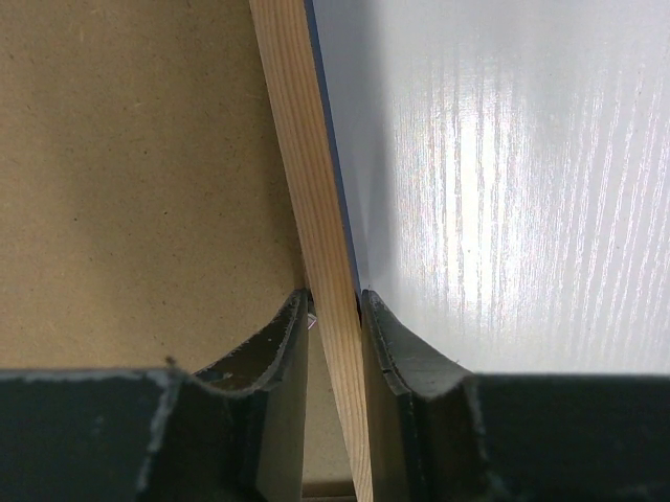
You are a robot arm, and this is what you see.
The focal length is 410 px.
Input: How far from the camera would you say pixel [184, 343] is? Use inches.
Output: Around 6.1 in.
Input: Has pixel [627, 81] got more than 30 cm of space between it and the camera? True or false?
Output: false
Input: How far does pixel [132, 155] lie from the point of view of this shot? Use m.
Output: Depth: 0.133 m.
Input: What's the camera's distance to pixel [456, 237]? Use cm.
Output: Approximately 14.5 cm.
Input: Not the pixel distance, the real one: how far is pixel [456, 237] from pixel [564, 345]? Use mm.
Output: Looks like 61 mm.
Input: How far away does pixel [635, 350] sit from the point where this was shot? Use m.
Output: It's 0.151 m away.
